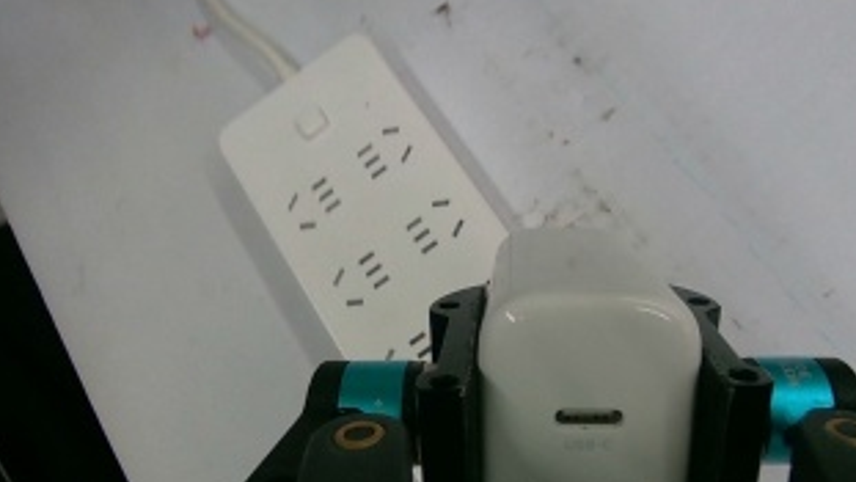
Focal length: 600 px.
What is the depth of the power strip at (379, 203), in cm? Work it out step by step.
Real span ~ 8.6 cm
Opposite edges: (289, 269), (449, 152)
Span in the image = sqrt((449 - 289)**2 + (269 - 152)**2) = 198 px
Distance = focal length * real span / span in the image = 600 * 8.6 / 198 = 26.1 cm
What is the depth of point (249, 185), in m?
0.270
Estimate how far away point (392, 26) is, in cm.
30.5
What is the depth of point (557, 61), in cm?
28.6
